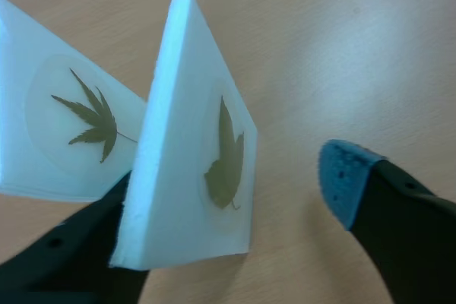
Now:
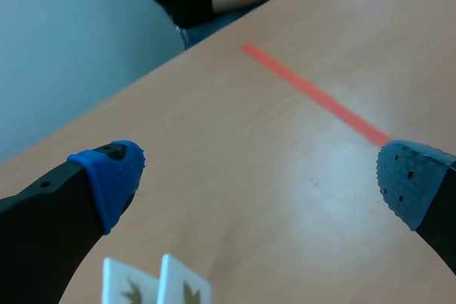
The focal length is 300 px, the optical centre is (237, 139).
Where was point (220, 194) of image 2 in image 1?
out of view
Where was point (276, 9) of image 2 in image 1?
out of view
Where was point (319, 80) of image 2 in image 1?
out of view
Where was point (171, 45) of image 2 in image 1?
out of view
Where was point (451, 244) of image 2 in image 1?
on the gripper
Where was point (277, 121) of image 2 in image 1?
out of view
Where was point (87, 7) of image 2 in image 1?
out of view
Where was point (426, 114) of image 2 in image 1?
out of view
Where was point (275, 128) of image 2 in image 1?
out of view
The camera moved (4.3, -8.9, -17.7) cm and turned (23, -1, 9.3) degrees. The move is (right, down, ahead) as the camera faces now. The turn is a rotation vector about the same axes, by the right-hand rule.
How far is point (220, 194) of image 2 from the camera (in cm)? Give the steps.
In image 1: out of view, so can't triangulate
Depth by eye ≈ 38.2 cm
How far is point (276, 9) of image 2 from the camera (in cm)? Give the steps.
In image 1: out of view, so can't triangulate
Depth by eye ≈ 62.3 cm
